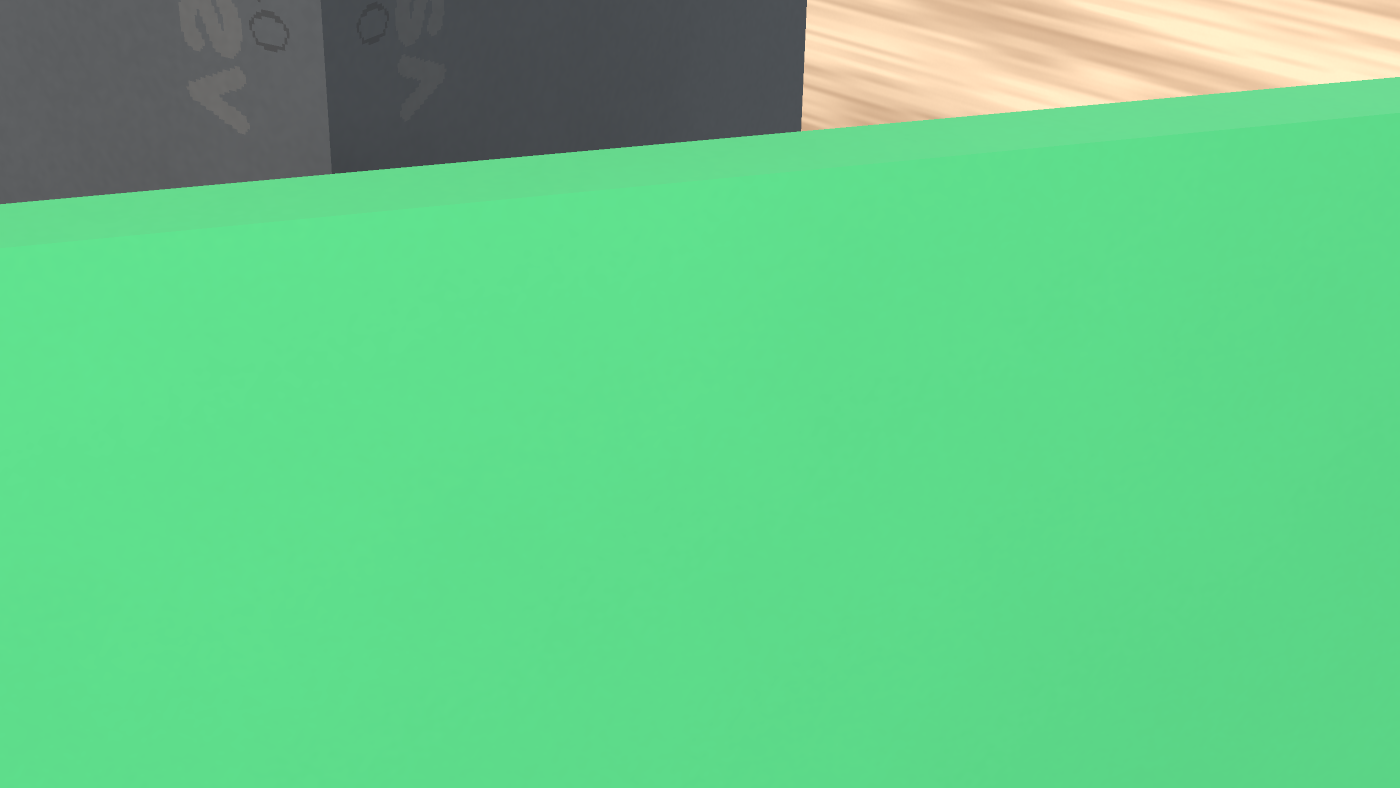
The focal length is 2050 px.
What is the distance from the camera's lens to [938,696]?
15.6cm

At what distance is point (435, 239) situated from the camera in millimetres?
126

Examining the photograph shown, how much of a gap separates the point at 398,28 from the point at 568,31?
22 mm

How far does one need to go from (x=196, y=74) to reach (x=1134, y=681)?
0.277 feet

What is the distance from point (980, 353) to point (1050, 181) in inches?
0.51

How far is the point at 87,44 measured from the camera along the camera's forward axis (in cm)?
14.4

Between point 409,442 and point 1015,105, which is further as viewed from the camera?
point 1015,105

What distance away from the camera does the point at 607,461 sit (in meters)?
0.137

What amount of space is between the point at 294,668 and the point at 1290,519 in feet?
0.251

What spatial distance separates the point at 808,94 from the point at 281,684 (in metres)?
0.611

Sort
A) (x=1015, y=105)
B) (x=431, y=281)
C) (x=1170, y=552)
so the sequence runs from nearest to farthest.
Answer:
(x=431, y=281)
(x=1170, y=552)
(x=1015, y=105)

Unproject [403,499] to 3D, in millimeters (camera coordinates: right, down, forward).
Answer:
(-19, 7, 134)

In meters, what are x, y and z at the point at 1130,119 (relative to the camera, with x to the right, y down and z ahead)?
(0.030, -0.019, 0.142)

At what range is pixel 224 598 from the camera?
13.3cm

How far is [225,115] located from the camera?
140 millimetres

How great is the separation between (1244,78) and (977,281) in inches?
19.73

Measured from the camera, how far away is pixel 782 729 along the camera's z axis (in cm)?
15.2

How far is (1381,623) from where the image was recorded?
6.58 inches

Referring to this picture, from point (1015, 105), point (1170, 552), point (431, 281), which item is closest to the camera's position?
point (431, 281)

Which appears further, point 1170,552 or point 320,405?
point 1170,552

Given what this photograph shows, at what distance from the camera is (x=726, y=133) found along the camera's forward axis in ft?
0.609

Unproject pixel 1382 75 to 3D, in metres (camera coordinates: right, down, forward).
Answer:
(0.194, -0.091, 0.583)
